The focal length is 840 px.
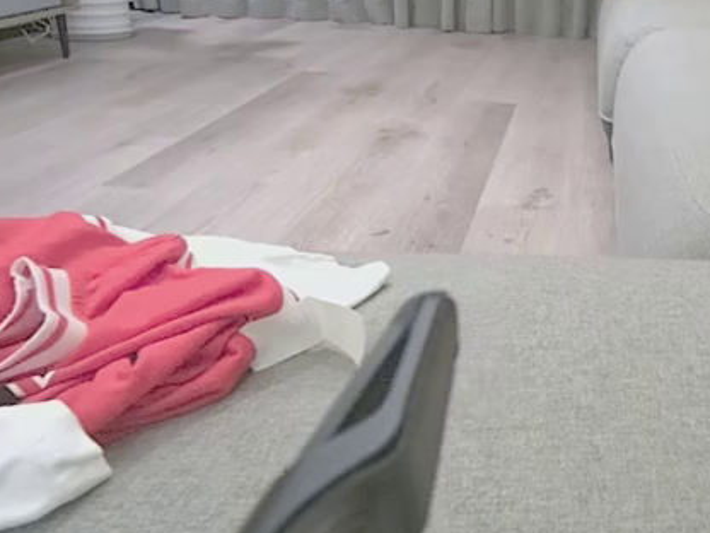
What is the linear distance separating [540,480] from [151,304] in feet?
0.572

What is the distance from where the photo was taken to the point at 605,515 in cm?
26.3

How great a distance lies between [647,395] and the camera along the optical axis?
321 millimetres

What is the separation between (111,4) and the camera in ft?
10.924

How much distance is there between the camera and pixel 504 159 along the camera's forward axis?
193.3 cm

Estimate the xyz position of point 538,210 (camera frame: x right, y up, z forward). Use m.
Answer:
(0.350, 0.109, 1.608)

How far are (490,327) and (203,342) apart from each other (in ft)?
0.401

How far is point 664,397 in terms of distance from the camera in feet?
1.039

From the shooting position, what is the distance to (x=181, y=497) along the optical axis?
0.996 ft

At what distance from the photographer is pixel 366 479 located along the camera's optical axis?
78 mm

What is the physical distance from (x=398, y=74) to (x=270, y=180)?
44.72 inches

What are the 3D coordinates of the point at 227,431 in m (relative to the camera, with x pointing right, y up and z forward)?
(-0.044, -0.060, 0.335)

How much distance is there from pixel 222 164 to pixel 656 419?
171.7 cm

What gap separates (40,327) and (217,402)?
7.0 centimetres

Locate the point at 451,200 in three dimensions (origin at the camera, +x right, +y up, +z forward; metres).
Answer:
(0.189, 0.131, 1.681)

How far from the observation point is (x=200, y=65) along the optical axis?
9.724 feet

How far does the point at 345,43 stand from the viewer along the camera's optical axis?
3.374 meters
